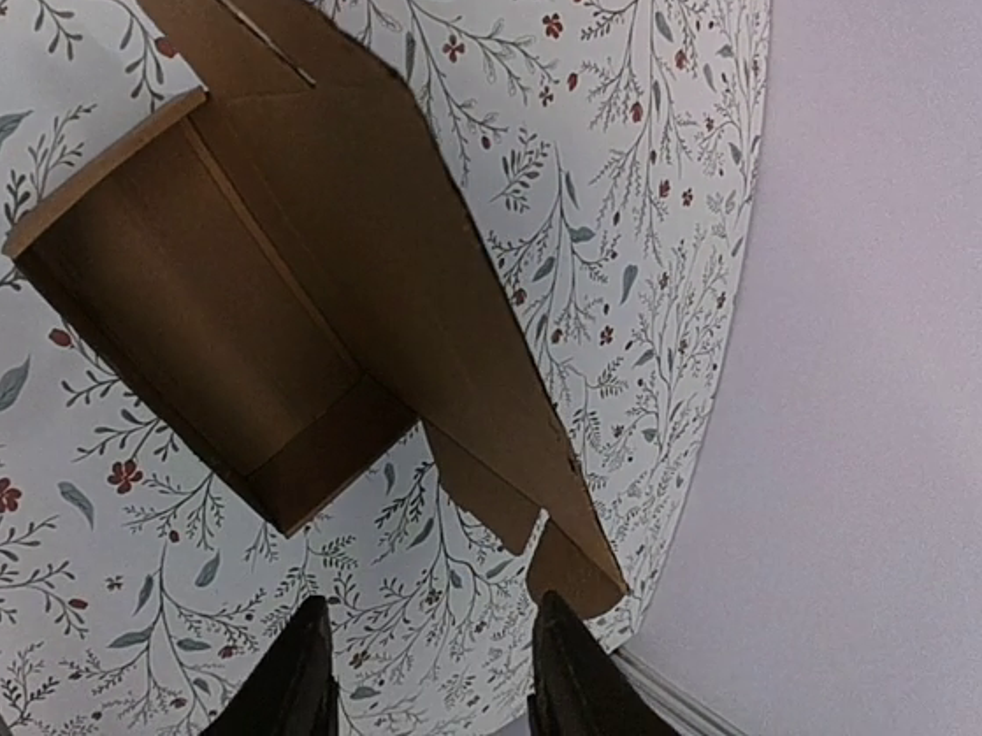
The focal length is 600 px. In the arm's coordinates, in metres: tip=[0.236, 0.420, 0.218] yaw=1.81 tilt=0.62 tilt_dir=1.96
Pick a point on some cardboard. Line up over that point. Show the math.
Cardboard: at (271, 260)
Going straight down, the gripper lands at: (165, 310)
Offset right in the image: about 0.050 m
Offset up in the image: about 0.015 m
Image right, in the arm's axes = (cos(yaw), sin(yaw)) = (cos(1.81), sin(1.81)) = (-0.237, 0.972)
Image up, in the arm's axes = (-sin(yaw), cos(yaw)) = (-0.972, -0.237)
Move = offset right * image right + offset up * image up = 0.050 * (-0.237, 0.972) + 0.015 * (-0.972, -0.237) = (-0.026, 0.045) m
Goal = tip + move = (0.236, 0.420) + (-0.026, 0.045) = (0.210, 0.465) m
Length of the move = sqrt((-0.026)^2 + 0.045^2) = 0.052 m
Lined up before moving (within 0.02 m)? 0.052 >= 0.02, so no
